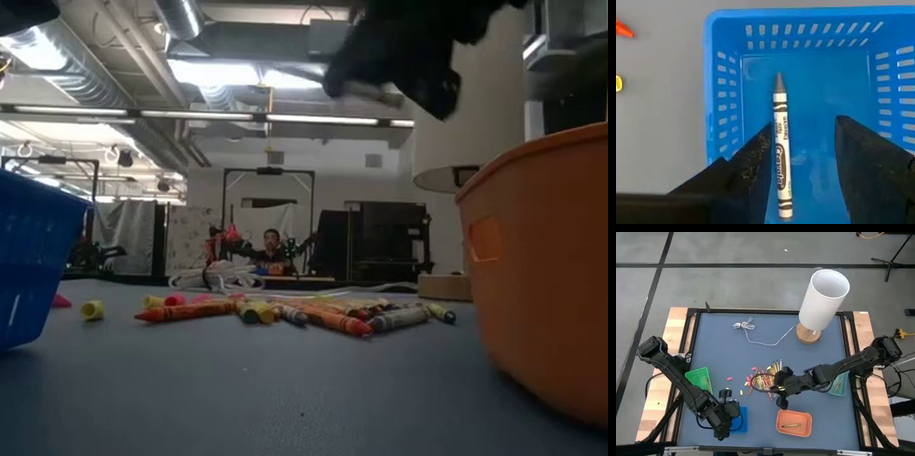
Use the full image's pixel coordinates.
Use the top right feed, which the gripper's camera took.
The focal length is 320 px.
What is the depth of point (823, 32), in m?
0.18
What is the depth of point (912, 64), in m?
0.17
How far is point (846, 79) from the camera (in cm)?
21.0
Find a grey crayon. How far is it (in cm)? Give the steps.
Position in the image: (782, 154)
Endpoints: (779, 74), (786, 220)
Span in the image = sqrt((786 - 779)^2 + (220 - 74)^2) = 146 px
True span ≈ 9.1 cm
Distance = focal length * true span / span in the image = 320 * 9.1 / 146 = 19.9 cm
